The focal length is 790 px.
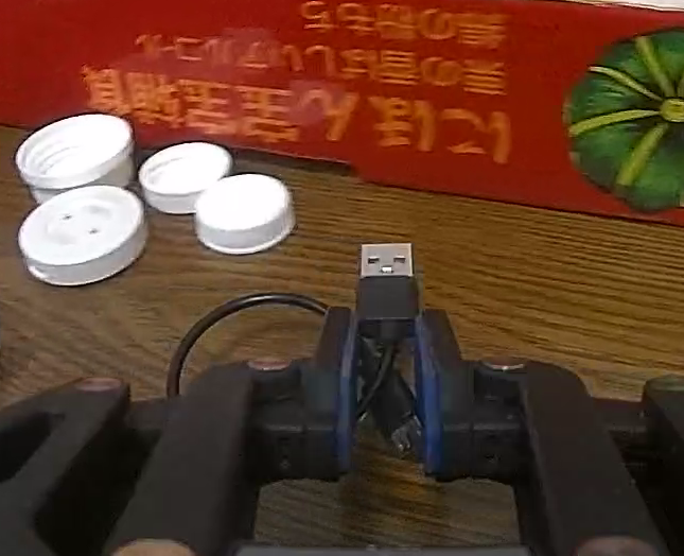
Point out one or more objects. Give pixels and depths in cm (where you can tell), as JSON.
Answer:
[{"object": "red cardboard box", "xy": [370, 84], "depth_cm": 22.5}, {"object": "black USB cable", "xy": [386, 275]}]

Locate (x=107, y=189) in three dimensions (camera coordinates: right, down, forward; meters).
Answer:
(-0.075, -0.027, 0.245)

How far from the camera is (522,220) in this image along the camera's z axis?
23.2cm

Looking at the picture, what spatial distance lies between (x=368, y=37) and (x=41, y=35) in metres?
0.126

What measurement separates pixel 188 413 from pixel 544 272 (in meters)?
0.148

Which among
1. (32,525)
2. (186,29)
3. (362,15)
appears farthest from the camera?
(186,29)

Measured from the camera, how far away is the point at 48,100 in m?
0.282

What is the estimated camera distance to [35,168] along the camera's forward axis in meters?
0.251

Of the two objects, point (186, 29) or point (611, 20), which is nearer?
point (611, 20)

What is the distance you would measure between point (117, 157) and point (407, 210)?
0.097 metres

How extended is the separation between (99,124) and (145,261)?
2.53 inches

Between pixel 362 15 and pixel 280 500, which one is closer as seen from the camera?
pixel 280 500

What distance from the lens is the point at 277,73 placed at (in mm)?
234

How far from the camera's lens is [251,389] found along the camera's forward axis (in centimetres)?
9.4

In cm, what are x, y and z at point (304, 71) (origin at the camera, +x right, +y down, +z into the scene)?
(-1.1, -6.1, 23.0)

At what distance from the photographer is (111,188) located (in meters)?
0.245

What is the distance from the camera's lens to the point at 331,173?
25.8 cm

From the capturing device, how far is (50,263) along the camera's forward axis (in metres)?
0.220
